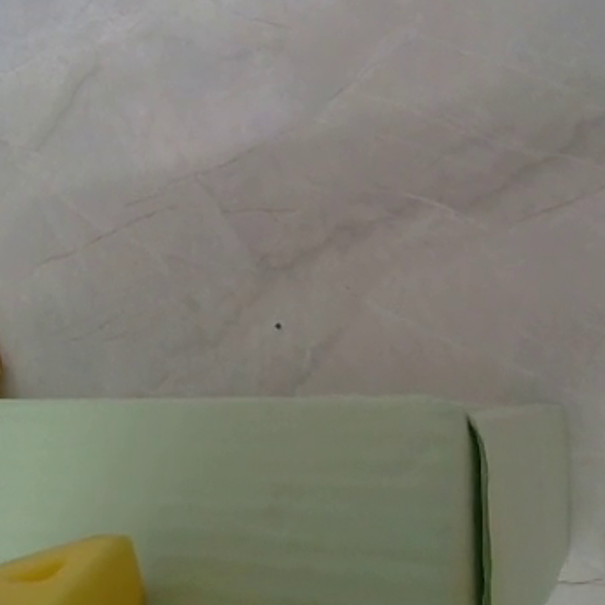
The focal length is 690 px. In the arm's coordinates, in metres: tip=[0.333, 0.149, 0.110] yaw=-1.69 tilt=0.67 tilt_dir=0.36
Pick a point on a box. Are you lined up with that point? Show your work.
Box: pixel (249, 537)
Where the gripper would land if lowered vertically: (373, 569)
Error right in the image ≈ -0.015 m
Error up in the image ≈ 0.005 m
Image right, in the arm's axes = (cos(yaw), sin(yaw)) = (cos(-1.69), sin(-1.69)) = (-0.119, -0.993)
Image up, in the arm's axes = (-sin(yaw), cos(yaw)) = (0.993, -0.119)
Move = error right · image right + error up · image up = -0.015 · (-0.119, -0.993) + 0.005 · (0.993, -0.119) = (0.007, 0.014) m
Goal = tip + move = (0.333, 0.149) + (0.007, 0.014) = (0.340, 0.163) m
Distance to move = √(0.007² + 0.014²) = 0.016 m
Lined up (within 0.02 m)? 0.016 < 0.02, so yes
